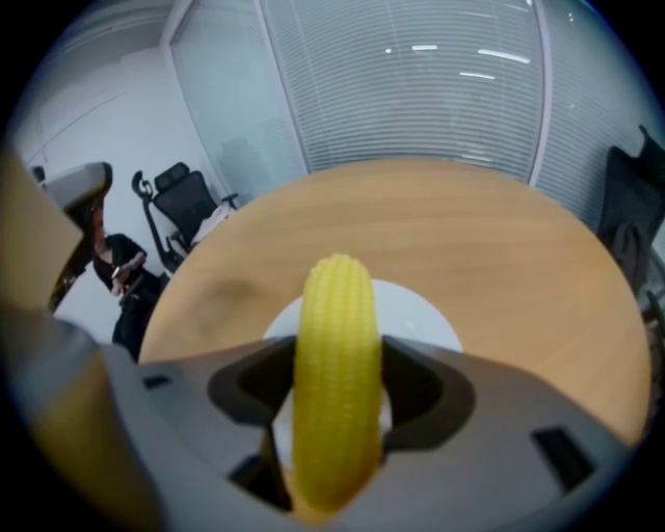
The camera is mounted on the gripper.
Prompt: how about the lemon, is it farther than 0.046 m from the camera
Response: I don't see any lemon in this image.

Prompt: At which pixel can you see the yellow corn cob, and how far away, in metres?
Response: 333,375, 0.073 m

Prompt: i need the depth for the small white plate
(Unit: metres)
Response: 0.109 m.

